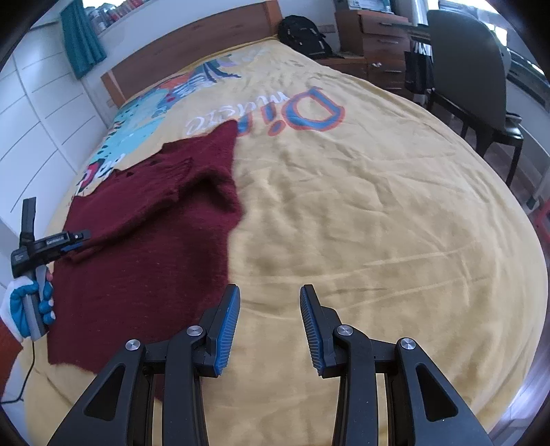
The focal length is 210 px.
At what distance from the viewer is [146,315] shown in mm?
192

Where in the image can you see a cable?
(27, 376)

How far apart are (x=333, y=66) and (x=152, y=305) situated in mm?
1674

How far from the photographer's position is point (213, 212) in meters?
0.237

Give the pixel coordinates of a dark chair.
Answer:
(464, 69)

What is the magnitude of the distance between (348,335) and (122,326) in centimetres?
25.1

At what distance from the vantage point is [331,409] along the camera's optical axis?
120 millimetres

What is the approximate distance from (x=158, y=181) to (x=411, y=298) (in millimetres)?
369

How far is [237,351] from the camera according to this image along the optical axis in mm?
163

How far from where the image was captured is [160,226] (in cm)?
25.7

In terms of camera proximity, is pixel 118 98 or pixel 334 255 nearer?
pixel 334 255

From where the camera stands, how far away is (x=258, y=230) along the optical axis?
0.226 m

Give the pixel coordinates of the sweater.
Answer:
[148, 240]

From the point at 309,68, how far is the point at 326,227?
0.827 m

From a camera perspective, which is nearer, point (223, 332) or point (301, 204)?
point (223, 332)

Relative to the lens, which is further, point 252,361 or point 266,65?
point 266,65

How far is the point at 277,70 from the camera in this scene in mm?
715

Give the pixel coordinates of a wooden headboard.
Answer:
(193,48)

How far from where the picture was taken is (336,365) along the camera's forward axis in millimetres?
62

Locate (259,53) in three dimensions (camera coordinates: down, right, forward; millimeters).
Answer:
(-1110, -68, 942)

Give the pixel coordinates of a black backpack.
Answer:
(303, 34)

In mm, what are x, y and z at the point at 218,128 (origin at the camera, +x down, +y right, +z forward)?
(-187, -94, 334)
